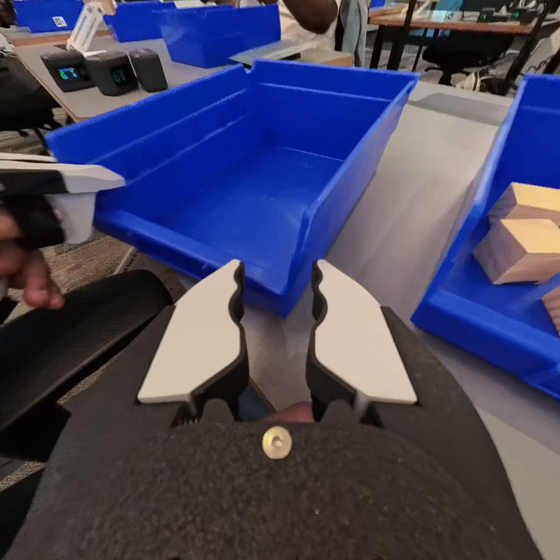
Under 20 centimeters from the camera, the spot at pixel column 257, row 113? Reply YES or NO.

NO

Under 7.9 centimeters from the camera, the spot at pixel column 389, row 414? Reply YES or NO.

YES

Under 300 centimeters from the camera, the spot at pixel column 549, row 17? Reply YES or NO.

YES

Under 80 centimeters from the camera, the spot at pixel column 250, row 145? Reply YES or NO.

YES

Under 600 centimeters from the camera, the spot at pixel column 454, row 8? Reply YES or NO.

YES

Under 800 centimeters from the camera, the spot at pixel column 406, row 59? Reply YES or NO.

YES

